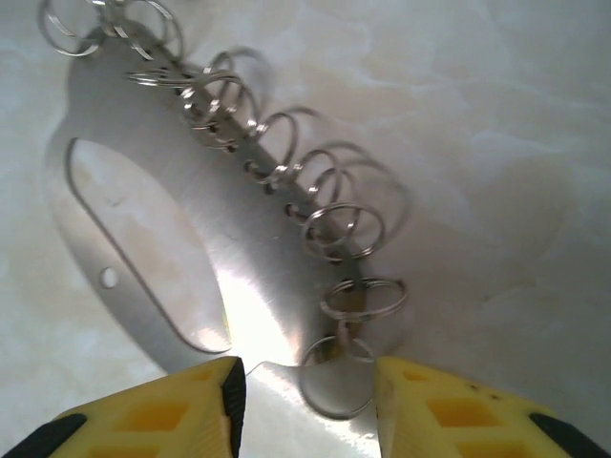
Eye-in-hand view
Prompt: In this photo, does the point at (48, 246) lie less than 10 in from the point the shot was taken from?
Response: Yes

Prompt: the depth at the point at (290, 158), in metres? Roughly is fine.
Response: 0.12 m

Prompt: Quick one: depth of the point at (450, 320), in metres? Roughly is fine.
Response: 0.10 m

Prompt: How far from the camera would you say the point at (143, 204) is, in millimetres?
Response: 137 mm

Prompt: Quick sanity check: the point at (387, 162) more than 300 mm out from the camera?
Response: No

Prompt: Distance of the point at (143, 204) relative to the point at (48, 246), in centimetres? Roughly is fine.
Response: 5 cm

